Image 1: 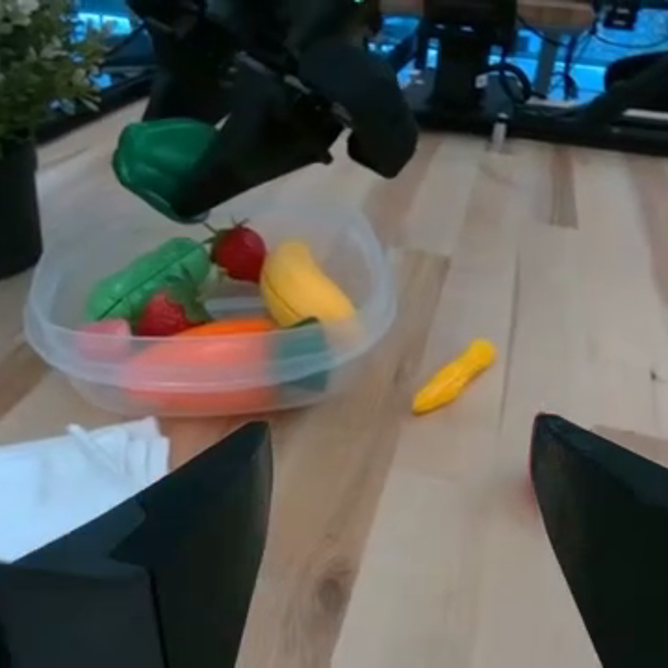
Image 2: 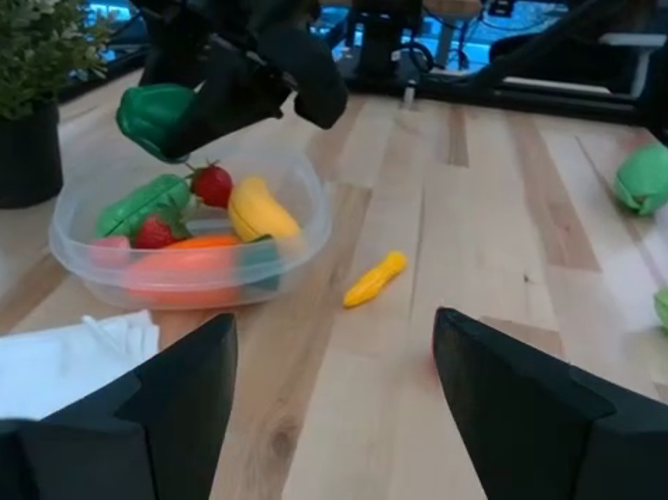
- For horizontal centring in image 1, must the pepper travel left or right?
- right
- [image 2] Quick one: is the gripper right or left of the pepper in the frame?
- right
